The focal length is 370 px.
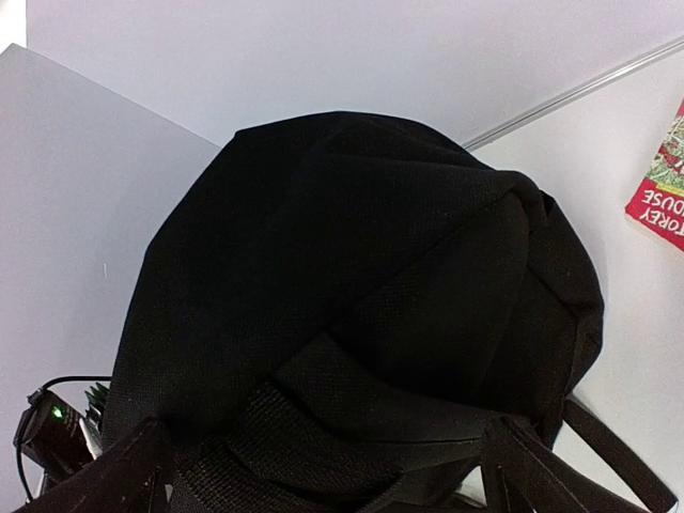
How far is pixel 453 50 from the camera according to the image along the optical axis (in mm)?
479

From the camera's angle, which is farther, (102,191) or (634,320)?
(102,191)

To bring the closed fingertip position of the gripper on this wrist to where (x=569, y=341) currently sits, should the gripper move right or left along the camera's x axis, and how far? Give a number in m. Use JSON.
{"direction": "right", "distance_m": 0.227}

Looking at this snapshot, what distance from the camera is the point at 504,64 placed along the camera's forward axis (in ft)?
1.542

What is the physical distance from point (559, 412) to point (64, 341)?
2.530ft

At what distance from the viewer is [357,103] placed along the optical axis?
628 millimetres

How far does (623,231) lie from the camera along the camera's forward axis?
0.323 m

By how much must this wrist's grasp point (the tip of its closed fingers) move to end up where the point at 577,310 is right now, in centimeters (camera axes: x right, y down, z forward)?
(23.4, 0.1, 20.8)

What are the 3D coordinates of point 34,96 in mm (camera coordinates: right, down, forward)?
(-672, -360, 580)

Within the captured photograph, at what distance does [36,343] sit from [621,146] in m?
0.970

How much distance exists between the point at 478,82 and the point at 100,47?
74.8 cm

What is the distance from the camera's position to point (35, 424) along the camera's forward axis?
8.00 inches

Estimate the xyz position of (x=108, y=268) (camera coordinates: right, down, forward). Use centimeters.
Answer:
(-44.4, 2.3, 63.2)

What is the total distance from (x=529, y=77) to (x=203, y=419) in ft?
1.983

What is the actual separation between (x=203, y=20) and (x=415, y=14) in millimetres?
353

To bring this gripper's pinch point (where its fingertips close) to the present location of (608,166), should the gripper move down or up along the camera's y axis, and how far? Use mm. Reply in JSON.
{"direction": "up", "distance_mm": 164}

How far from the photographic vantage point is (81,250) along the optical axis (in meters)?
0.607

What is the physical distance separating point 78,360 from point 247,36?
657 millimetres

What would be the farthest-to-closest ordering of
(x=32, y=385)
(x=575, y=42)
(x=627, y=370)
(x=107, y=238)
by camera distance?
1. (x=107, y=238)
2. (x=32, y=385)
3. (x=575, y=42)
4. (x=627, y=370)

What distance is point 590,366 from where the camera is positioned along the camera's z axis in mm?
302

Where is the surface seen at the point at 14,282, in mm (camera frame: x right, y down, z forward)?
(-599, 48, 508)

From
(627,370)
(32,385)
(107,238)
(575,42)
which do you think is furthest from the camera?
(107,238)

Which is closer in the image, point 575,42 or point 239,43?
point 575,42

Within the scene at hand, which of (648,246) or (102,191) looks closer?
(648,246)

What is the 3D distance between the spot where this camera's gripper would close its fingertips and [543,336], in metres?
0.270

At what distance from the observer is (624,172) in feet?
1.114

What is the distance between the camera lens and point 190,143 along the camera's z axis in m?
0.801
